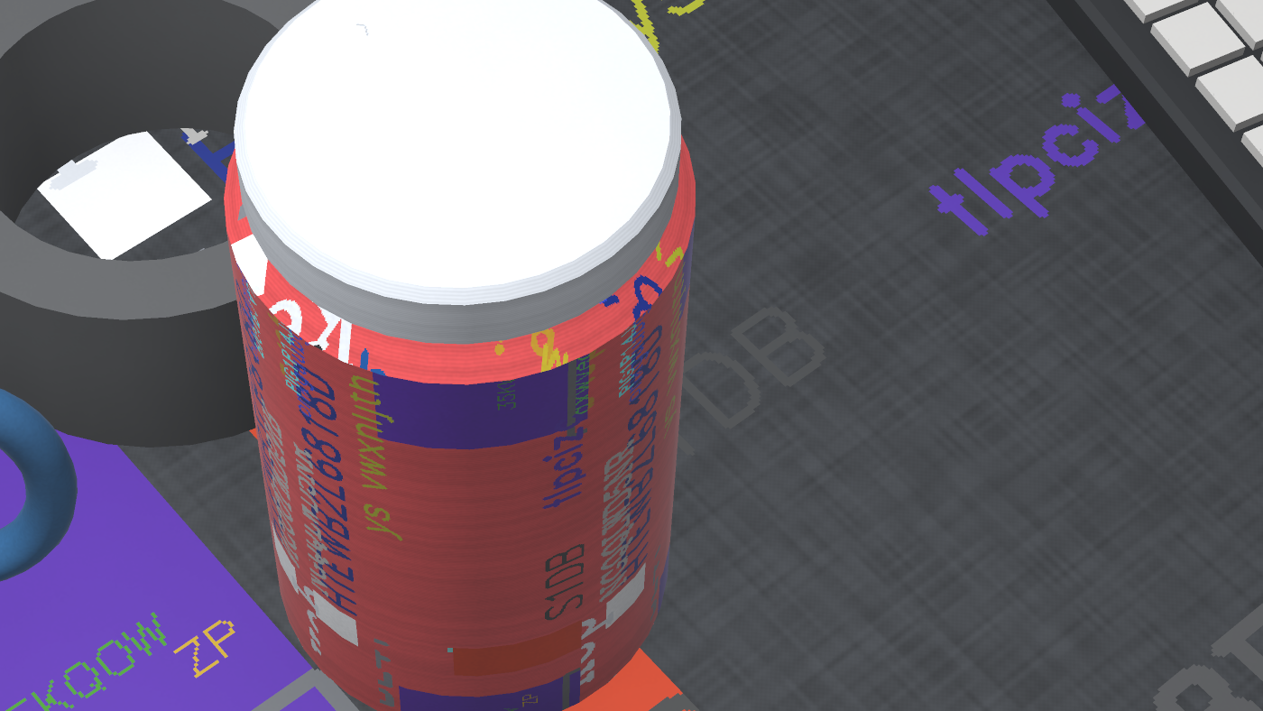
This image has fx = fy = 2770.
what is distance of the spot at pixel 114,19 to the camera
No need to be exact. Don't use digits. Six hundred twenty-eight millimetres.
Where along the depth axis is the jar at 465,340, counting from the camera? No need to be exact. Don't use digits. Four hundred fifty-nine millimetres.
What's the depth of the spot at pixel 547,437 in this frame? No need to be exact. Don't use digits. Four hundred eighty-two millimetres.
From the jar at 465,340, how far is the spot at pixel 806,71? No need to be exact. Don't use digits. Two hundred forty millimetres.
Distance from camera to the spot at pixel 806,71: does it exceed 1600 millimetres? No.
